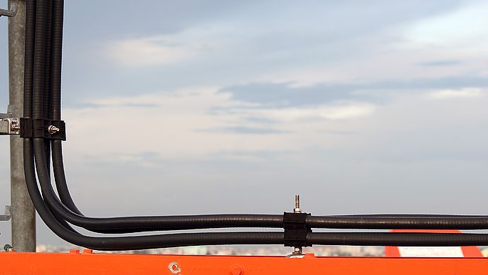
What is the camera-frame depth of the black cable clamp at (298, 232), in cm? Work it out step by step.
Edge pixels: (297, 211), (297, 248)
Actual size across the view ≈ 16.8 cm
Size in pixels = 248 - 211 = 37 px
Focal length ≈ 800 px
Depth = focal length * actual size / size in pixels = 800 * 16.8 / 37 = 363.2 cm
